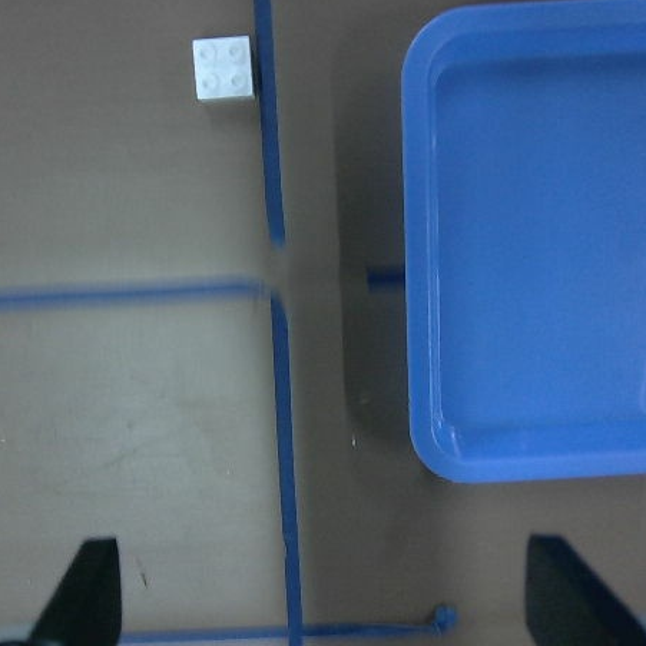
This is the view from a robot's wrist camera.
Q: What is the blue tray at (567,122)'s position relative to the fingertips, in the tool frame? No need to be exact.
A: To get to the blue tray: 16 centimetres right, 14 centimetres up and 25 centimetres forward.
